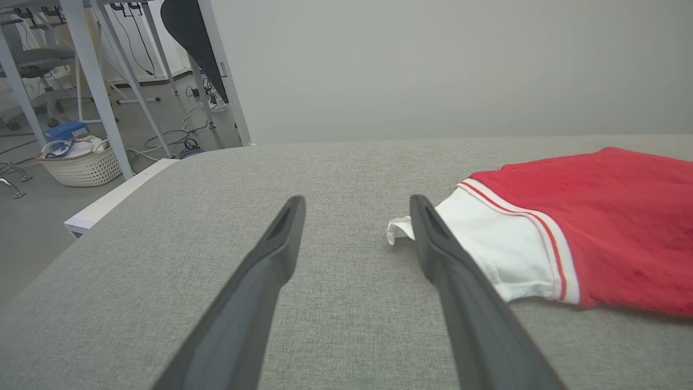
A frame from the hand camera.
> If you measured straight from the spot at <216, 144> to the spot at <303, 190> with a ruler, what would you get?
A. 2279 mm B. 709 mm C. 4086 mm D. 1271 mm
D
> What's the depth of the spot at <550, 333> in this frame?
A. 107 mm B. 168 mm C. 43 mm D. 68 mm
B
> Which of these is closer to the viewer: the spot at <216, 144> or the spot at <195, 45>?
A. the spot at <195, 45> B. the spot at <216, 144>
A
